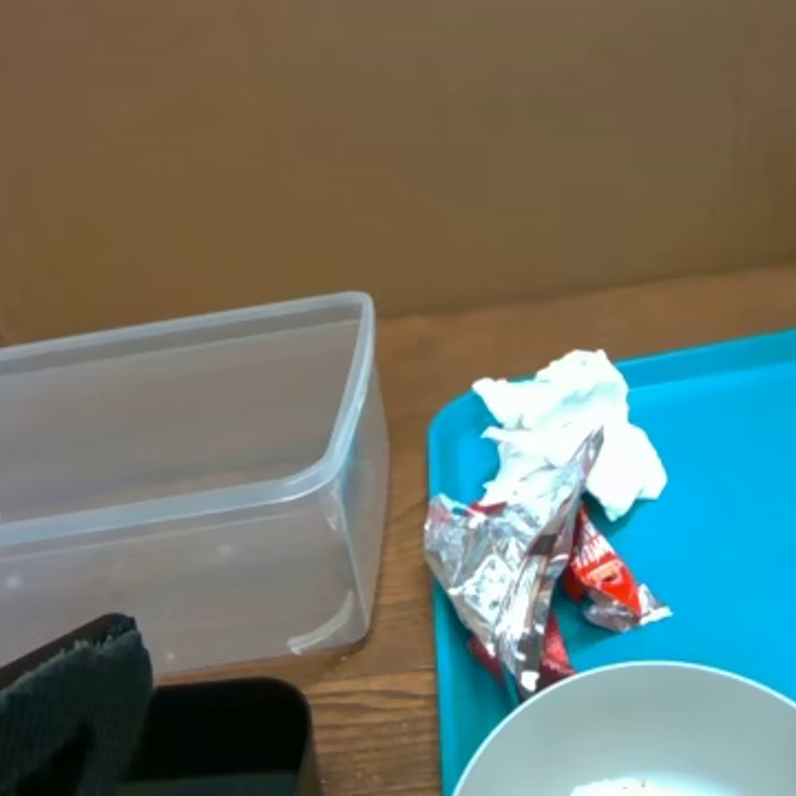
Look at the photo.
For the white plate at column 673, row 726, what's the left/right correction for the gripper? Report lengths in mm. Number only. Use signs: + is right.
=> +58
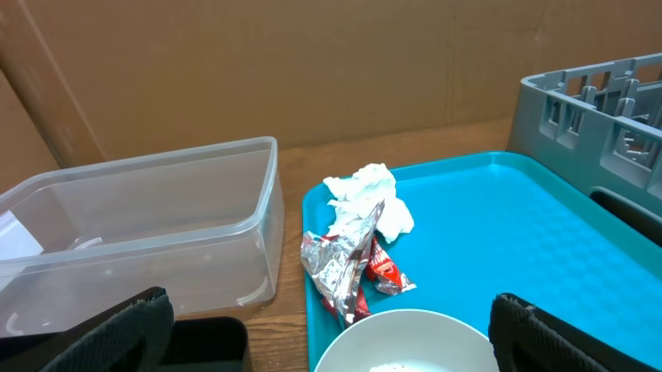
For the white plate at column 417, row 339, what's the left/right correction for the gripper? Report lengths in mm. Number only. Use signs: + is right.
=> +58
